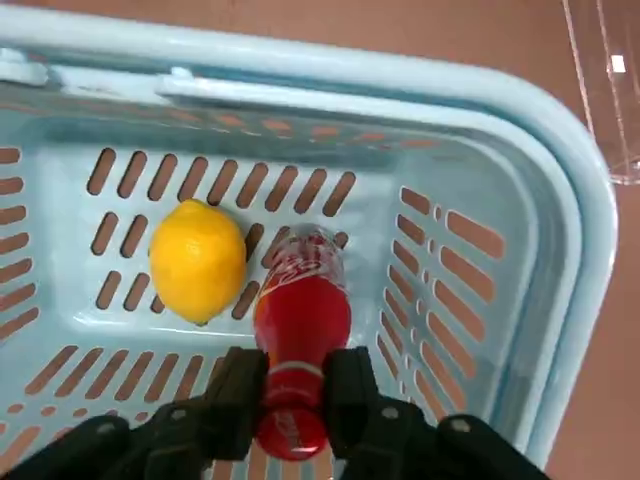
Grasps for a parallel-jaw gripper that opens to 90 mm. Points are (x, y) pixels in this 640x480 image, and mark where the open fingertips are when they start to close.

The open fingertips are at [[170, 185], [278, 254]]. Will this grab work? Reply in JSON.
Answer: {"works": false, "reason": "slips"}

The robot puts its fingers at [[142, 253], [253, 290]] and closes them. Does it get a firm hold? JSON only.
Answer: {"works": true}

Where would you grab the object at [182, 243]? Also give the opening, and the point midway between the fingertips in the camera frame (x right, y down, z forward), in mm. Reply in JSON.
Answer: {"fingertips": [[165, 203], [241, 303]], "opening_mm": 90, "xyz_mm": [-84, 8, 276]}

